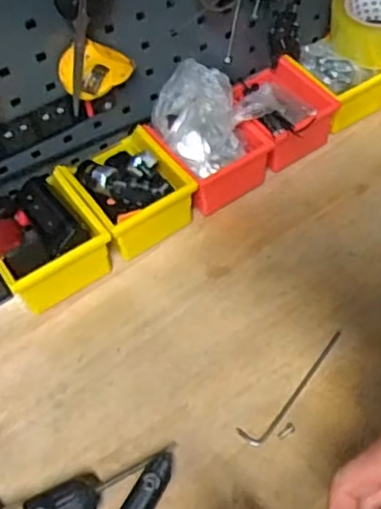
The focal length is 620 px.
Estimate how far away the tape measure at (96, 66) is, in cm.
63.8
